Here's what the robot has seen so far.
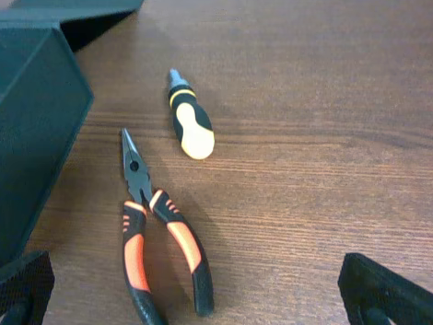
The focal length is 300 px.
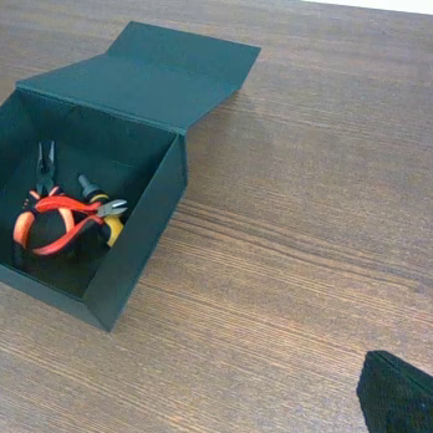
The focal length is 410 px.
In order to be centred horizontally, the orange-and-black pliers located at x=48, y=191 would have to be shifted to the right.
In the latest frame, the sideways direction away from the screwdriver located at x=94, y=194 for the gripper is right.
